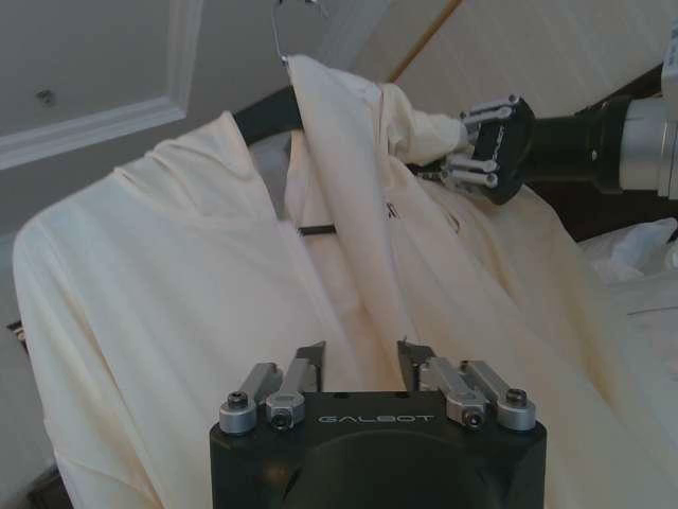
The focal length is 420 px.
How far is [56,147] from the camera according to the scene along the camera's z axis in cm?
220.7

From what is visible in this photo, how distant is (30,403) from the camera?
8.691ft
